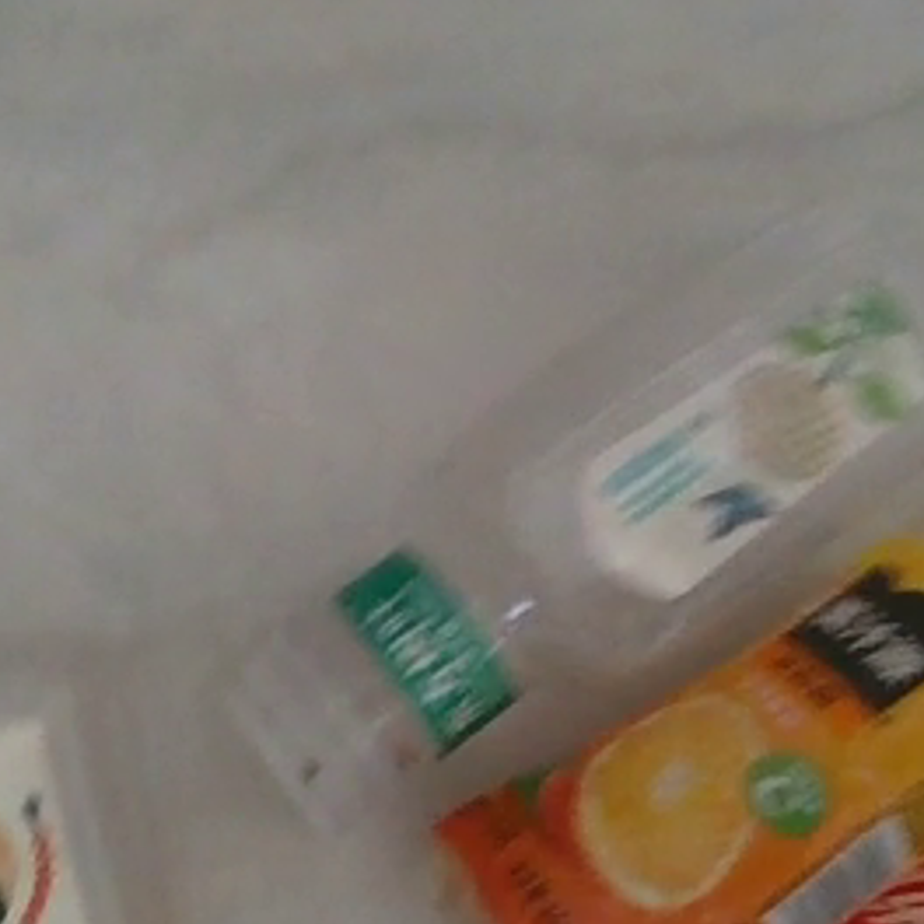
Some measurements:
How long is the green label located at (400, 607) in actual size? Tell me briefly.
At its longest, the green label located at (400, 607) measures roughly 1.5 inches.
